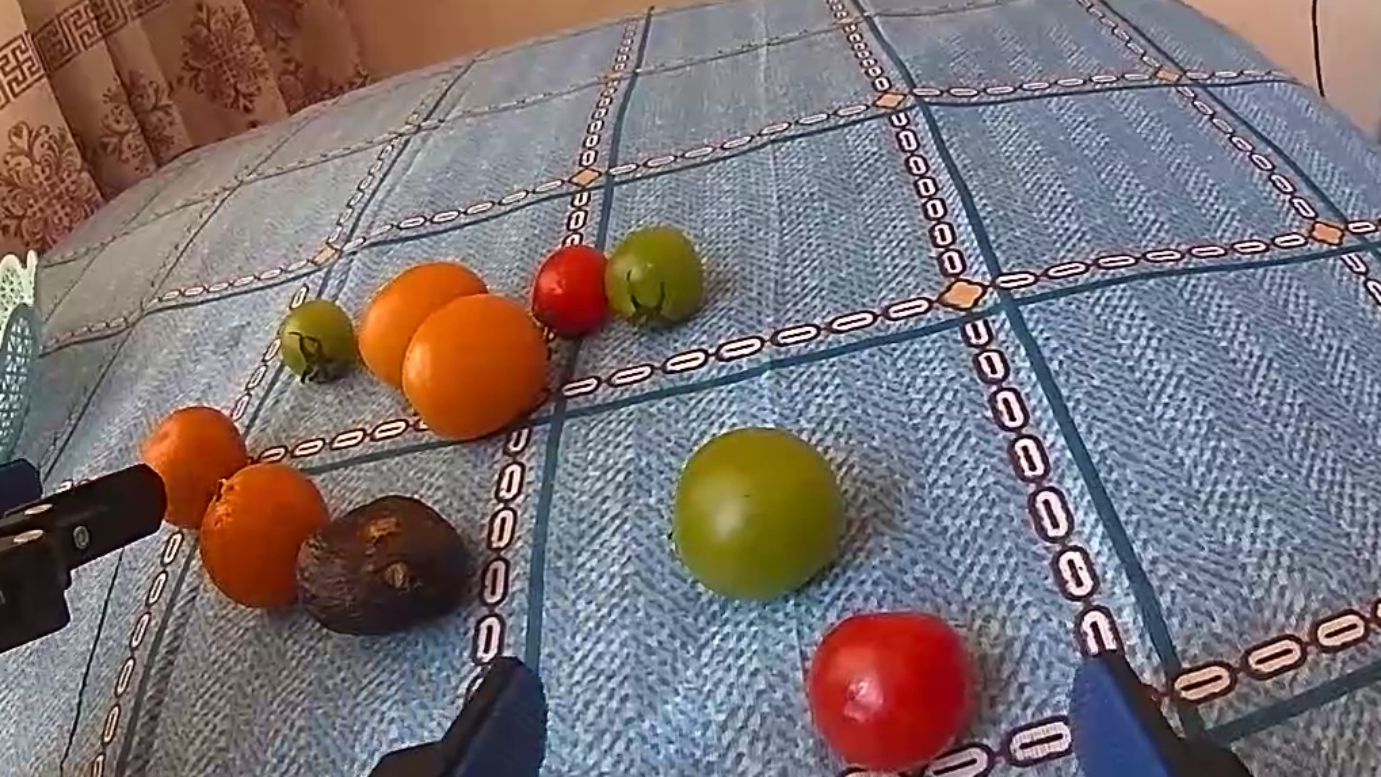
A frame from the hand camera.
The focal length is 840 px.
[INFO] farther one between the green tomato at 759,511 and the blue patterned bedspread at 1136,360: The blue patterned bedspread.
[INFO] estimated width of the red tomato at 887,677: 2.7 cm.
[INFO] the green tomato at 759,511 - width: 3.2 cm.
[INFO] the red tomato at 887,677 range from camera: 12.9 cm.
